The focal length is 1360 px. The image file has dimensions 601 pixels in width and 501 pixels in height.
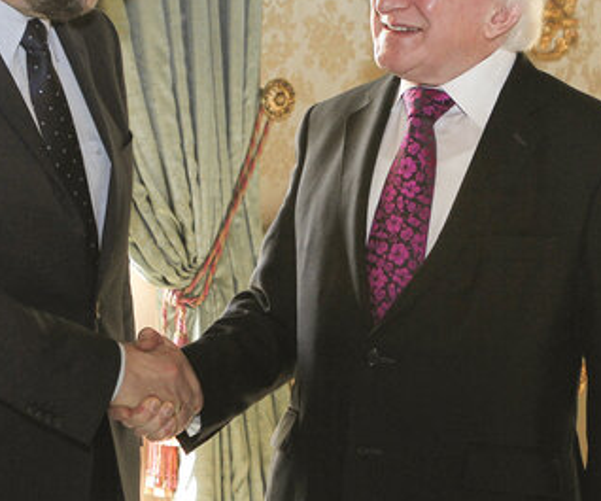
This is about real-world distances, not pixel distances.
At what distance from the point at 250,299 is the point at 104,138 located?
0.40 metres

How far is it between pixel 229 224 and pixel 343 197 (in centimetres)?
125

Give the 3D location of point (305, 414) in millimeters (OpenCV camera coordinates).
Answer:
(7, 245, 2038)

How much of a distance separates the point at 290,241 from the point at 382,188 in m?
0.26

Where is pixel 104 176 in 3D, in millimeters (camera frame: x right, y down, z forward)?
(-300, -113, 2083)

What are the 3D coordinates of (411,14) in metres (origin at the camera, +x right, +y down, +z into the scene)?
(0.17, -0.36, 2.05)

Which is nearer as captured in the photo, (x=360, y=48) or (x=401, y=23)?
(x=401, y=23)

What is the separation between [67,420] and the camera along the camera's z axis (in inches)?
75.5

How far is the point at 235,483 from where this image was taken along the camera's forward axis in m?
3.29

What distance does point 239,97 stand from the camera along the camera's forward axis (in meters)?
3.25

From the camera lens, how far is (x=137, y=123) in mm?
3118

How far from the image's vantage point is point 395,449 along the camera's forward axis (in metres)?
1.93

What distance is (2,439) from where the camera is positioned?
1911mm

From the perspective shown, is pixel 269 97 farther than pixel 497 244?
Yes

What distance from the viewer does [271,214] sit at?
3.52m

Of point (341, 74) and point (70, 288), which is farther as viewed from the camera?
point (341, 74)

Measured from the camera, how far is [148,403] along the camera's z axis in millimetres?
2056

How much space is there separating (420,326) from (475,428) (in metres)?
0.16

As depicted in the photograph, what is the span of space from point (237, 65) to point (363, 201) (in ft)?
4.24

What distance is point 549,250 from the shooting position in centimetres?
191

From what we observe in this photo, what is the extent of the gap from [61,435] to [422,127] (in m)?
0.69
